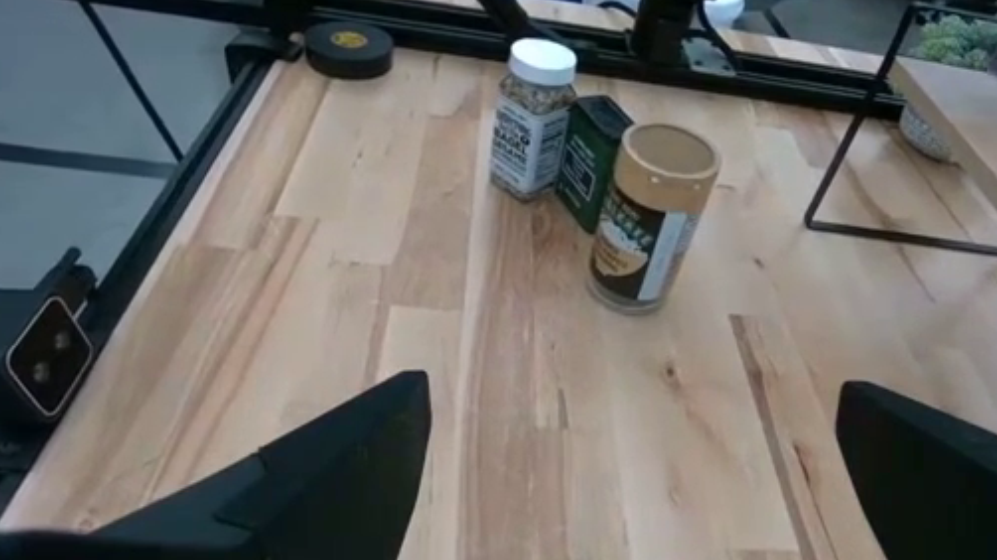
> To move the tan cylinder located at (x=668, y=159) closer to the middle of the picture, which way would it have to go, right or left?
Left
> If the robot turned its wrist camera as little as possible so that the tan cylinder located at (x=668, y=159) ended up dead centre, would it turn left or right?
Right
